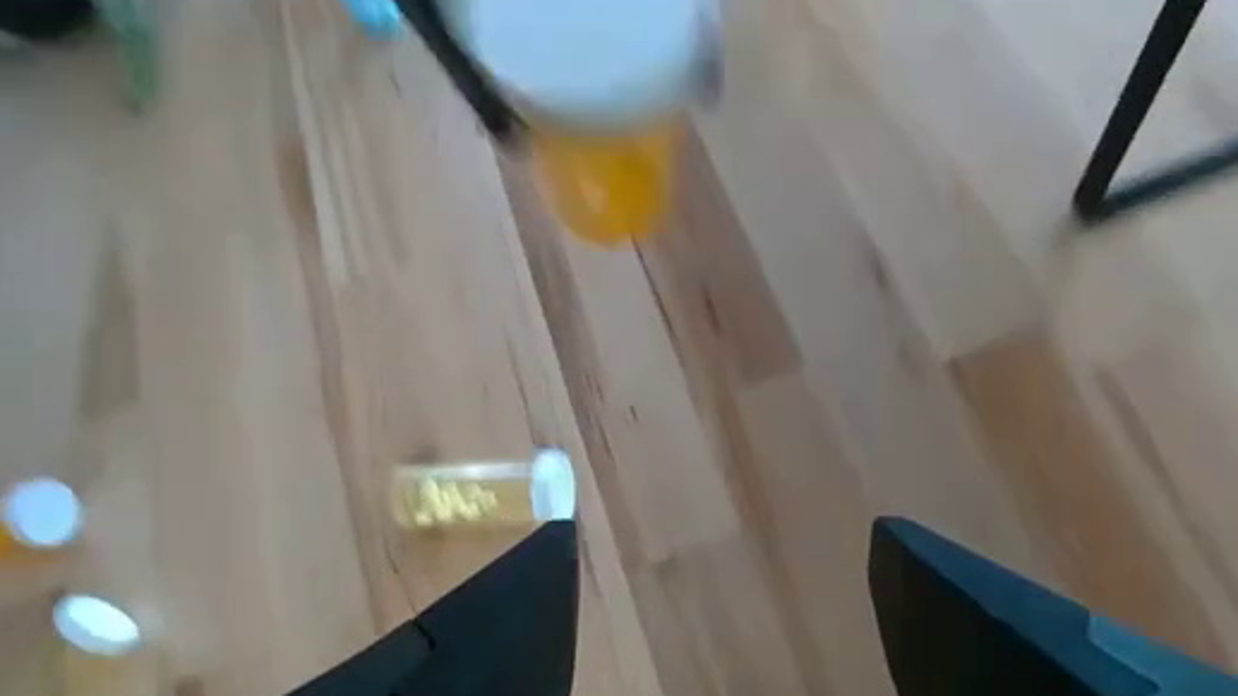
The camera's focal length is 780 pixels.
### how wide would u say the white cap located at (x=37, y=507) is
Answer in cm. No need to be exact. Use a full sentence.
The real-world width of the white cap located at (x=37, y=507) is close to 3 centimeters.

### Work out how far the white cap located at (x=37, y=507) is from the camera's viewpoint. Answer in cm. No need to be exact. Use a full sentence.
Looking through the camera, the white cap located at (x=37, y=507) is about 31 centimeters away.

